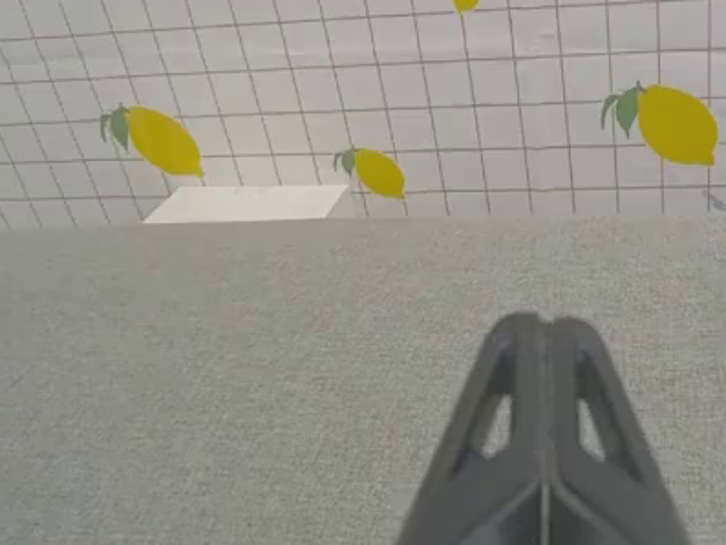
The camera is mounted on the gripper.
Seen from the camera, point column 61, row 26 lies at a depth of 1070 mm.
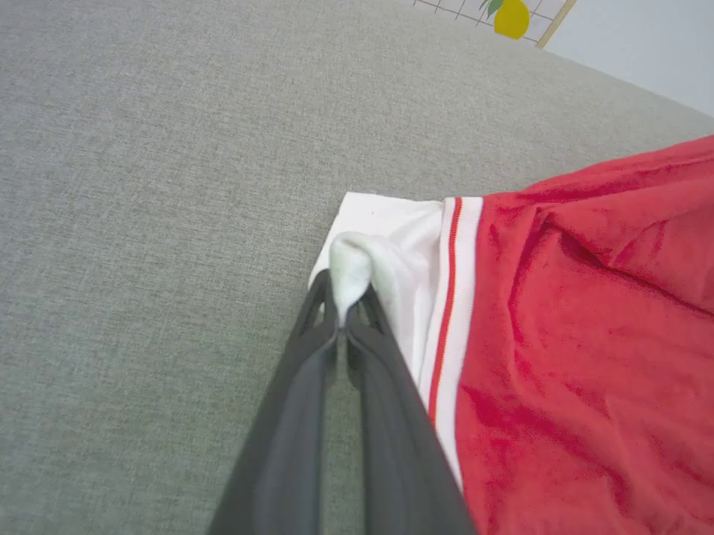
Seen from the camera, point column 113, row 438 lies at a depth of 124 mm.
